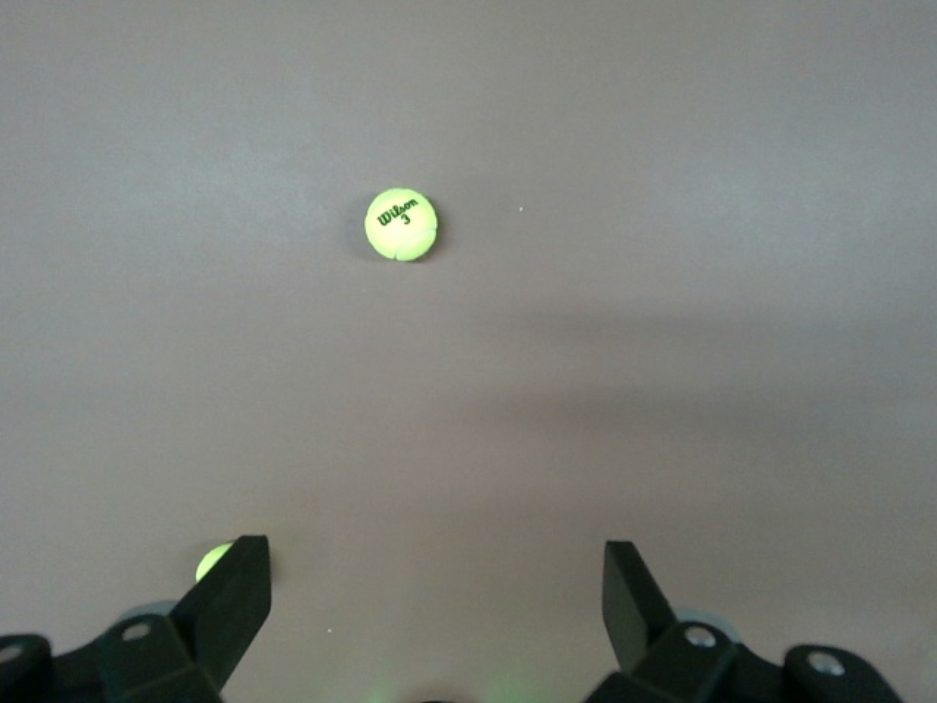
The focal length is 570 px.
Query: Which direction, left or right, aligns the end effector with the tennis ball at <401, 223>?
Result: left
Query: Looking through the wrist camera, do I go up or down to face the tennis ball at <401, 223> head-on?
Result: up
